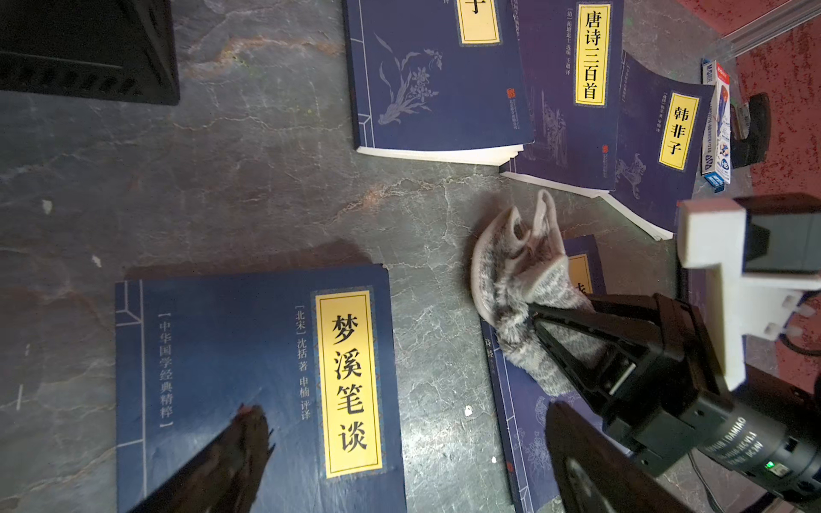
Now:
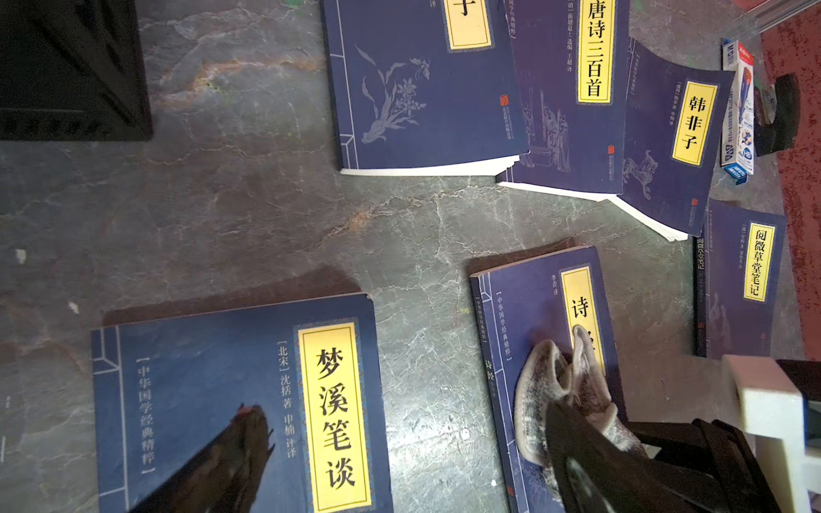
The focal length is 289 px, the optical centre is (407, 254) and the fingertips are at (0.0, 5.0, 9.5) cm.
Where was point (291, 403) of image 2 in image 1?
[307, 366]
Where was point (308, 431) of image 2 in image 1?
[322, 394]
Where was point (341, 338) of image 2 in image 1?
[356, 306]
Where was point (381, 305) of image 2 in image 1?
[392, 280]
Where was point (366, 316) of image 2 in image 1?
[381, 286]
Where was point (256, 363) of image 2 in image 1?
[273, 326]
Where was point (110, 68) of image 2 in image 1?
[151, 28]
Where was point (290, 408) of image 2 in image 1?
[306, 371]
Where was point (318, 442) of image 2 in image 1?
[332, 405]
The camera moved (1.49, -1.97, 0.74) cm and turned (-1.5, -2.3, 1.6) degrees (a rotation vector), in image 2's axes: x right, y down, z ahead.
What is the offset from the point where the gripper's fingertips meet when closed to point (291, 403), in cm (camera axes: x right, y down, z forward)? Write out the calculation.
In image 1: (307, 366)
Lens distortion: small
Corrected for the turn = (307, 366) rotated by (1.5, 2.3, -1.6) degrees = (324, 359)
Disparity in y = 359 − 403 = -44 px
Pixels from centre = 359 − 254 = 105 px
Depth = (focal length × move down − pixels from centre × move ahead) ÷ disparity = (289 × (-1.97) − 105 × 0.74) ÷ (-44) = (-569.33 − 77.7) ÷ (-44) = -647.03 ÷ (-44) = 14.7 cm
Right of the camera ≈ -5.9 cm
Down from the camera ≈ 7.1 cm
From the fingertips = (right, down, depth) − fingertips = (-5.9, 7.1, 14.7) − (0.0, 5.0, 9.5) = (-5.9, 2.1, 5.2) cm
Between the fingers? no
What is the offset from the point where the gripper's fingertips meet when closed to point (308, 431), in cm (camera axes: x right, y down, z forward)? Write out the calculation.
In image 1: (322, 394)
Lens distortion: small
Corrected for the turn = (322, 394) rotated by (1.5, 2.3, -1.6) degrees = (339, 385)
Disparity in y = 385 − 431 = -46 px
Pixels from centre = 385 − 254 = 131 px
Depth = (focal length × move down − pixels from centre × move ahead) ÷ disparity = (289 × (-1.97) − 131 × 0.74) ÷ (-46) = (-569.33 − 96.94) ÷ (-46) = -666.27 ÷ (-46) = 14.5 cm
Right of the camera ≈ -5.0 cm
Down from the camera ≈ 8.3 cm
From the fingertips = (right, down, depth) − fingertips = (-5.0, 8.3, 14.5) − (0.0, 5.0, 9.5) = (-5.0, 3.3, 5.0) cm
Between the fingers? no
